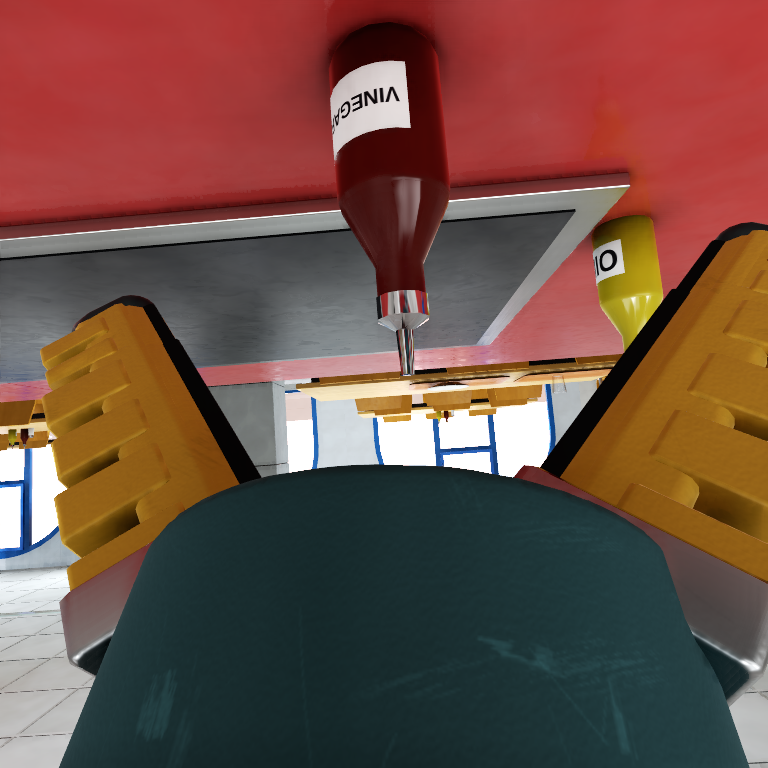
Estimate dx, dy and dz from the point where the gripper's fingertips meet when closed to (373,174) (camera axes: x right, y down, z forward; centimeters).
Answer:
(-1.2, -7.2, 9.8)

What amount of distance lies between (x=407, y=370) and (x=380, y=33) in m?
0.144

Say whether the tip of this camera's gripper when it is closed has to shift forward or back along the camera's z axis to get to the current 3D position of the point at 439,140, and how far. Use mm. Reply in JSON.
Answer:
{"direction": "forward", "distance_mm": 109}

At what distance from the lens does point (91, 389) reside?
9.1 centimetres

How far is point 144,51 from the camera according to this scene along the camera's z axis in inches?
9.03

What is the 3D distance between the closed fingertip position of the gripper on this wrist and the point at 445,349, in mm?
935

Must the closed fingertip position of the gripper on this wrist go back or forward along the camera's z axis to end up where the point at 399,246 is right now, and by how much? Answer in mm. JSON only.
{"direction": "forward", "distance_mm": 106}

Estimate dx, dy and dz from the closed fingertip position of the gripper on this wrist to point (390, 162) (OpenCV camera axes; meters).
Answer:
(-0.005, -0.077, 0.097)

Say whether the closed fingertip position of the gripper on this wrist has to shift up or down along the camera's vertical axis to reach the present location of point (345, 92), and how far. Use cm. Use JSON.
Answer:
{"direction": "up", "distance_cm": 11.2}

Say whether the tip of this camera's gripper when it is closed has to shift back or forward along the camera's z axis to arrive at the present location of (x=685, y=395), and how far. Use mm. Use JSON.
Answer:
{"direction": "back", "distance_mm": 49}

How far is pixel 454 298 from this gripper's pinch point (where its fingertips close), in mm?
514

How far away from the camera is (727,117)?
31.3 centimetres

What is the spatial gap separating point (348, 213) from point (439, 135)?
5.2cm

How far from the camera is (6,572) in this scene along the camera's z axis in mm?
7909

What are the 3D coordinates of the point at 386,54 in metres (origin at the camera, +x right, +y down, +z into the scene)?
(0.001, -0.139, 0.220)

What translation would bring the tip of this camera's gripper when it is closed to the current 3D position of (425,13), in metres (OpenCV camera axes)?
(0.010, -0.143, 0.103)

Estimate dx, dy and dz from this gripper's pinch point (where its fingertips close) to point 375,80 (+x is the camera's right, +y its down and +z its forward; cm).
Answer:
(-1.1, -11.3, 10.1)

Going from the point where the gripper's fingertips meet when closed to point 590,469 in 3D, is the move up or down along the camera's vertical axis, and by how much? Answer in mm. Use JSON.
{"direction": "down", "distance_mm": 25}

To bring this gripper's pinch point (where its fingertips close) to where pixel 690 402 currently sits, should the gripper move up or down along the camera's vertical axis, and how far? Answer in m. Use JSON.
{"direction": "down", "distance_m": 0.017}

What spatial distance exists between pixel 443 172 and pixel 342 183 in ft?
0.145
